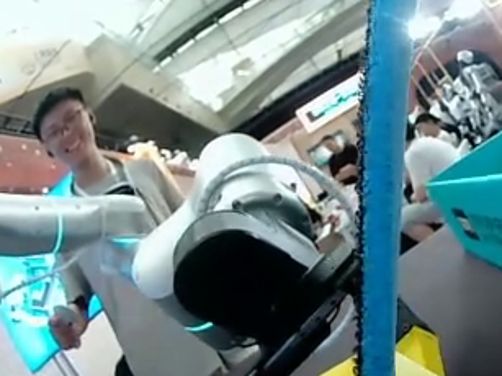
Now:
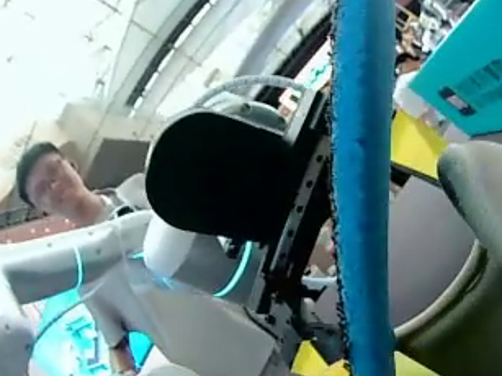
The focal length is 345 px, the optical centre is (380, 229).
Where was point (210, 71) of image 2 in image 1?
[242, 58]
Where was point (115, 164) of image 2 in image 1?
[124, 113]
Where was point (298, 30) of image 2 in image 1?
[337, 51]
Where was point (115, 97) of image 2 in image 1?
[148, 49]
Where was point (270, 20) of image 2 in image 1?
[315, 31]
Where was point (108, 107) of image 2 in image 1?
[138, 56]
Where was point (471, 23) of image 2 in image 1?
out of view
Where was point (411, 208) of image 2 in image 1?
hidden
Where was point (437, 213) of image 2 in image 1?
hidden
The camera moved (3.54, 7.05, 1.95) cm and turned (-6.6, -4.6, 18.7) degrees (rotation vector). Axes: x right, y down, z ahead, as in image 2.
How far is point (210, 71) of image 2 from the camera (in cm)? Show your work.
Match in image 1: (242, 58)
Lens distortion: too large to triangulate
Depth ≈ 539.3 cm
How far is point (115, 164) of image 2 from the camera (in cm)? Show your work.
Match in image 1: (124, 113)
Lens distortion: too large to triangulate
Depth ≈ 440.6 cm
